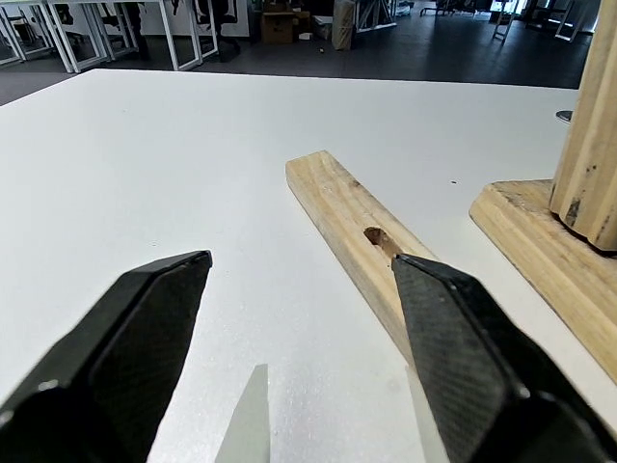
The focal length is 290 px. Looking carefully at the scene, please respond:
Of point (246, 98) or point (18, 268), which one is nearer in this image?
point (18, 268)

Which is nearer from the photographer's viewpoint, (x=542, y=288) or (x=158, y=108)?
(x=542, y=288)

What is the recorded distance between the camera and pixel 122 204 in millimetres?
201

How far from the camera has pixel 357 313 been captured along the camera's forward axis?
139 millimetres

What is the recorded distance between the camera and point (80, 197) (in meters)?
0.207

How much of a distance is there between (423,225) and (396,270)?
0.342ft

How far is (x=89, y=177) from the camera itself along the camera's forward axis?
0.225 meters

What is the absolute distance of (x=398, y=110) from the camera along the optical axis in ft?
1.092

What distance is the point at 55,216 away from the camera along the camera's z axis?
0.631 ft

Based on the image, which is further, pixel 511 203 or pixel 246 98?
pixel 246 98

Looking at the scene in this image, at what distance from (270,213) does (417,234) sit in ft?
0.313

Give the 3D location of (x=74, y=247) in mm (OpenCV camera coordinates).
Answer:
(-138, 0, 171)

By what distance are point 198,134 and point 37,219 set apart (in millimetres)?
149

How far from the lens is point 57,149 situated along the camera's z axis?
0.856 feet

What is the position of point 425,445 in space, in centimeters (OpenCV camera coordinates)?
(4.0, 6.8, 10.1)

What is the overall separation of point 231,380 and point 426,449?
7.5 cm

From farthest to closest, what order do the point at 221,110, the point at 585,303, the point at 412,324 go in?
the point at 221,110
the point at 585,303
the point at 412,324

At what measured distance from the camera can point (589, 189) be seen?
140mm

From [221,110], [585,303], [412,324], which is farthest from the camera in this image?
[221,110]

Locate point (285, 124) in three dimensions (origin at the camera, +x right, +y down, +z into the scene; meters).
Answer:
(-0.025, -0.126, 0.301)

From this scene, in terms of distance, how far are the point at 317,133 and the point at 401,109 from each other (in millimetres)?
118

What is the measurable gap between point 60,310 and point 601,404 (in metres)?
0.236

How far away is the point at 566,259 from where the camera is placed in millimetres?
139
